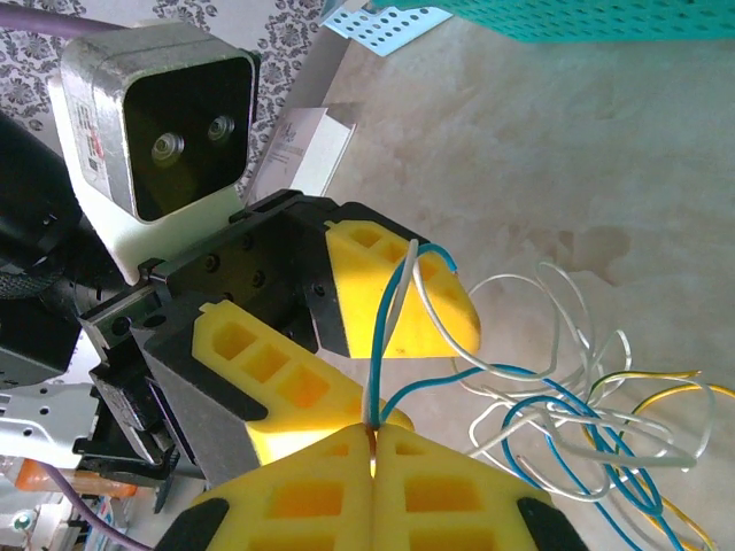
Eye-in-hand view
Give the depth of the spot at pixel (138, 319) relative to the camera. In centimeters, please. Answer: about 13.9 centimeters
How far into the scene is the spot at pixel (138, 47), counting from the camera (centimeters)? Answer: about 10.9 centimeters
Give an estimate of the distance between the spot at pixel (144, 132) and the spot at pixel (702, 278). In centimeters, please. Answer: about 20.1 centimeters
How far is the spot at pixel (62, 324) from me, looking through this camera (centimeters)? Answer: about 21.6 centimeters
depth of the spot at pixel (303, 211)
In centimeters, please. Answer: about 16.9 centimeters
